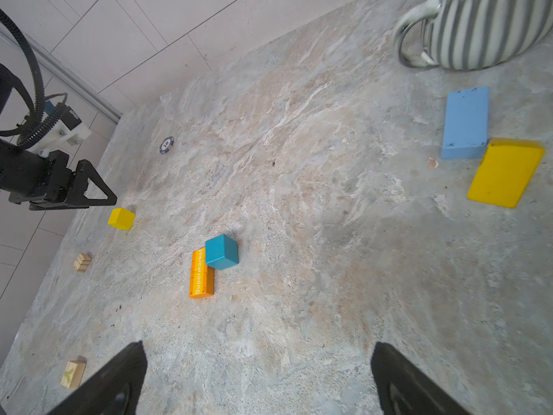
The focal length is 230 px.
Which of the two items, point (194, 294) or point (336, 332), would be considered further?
point (194, 294)

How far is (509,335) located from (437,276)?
4.9 cm

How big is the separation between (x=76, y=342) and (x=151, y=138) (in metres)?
0.413

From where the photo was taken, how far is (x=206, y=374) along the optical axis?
0.239 metres

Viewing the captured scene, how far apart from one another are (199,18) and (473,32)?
18.33 inches

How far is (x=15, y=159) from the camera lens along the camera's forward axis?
26.9cm

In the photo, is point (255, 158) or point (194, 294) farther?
point (255, 158)

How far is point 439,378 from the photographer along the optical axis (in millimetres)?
168

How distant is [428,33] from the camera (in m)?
0.248

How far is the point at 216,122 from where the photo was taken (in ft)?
1.440

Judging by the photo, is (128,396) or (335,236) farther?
(335,236)

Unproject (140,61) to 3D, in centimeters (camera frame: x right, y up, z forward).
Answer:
(-34.1, 33.8, 57.5)

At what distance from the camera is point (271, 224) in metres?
0.287

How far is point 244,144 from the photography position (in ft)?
1.232

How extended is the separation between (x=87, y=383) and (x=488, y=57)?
0.340 metres

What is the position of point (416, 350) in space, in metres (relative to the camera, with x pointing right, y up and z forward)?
(0.105, -0.102, 0.180)

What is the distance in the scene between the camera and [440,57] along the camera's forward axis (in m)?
0.250
